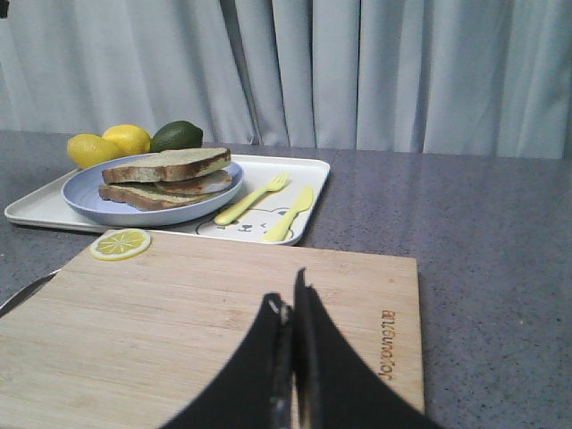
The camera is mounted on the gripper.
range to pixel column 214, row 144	82.2 centimetres
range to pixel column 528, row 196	57.9 centimetres
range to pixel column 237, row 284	38.8 centimetres
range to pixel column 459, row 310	37.4 centimetres
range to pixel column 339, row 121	75.3 centimetres
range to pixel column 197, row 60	77.8 centimetres
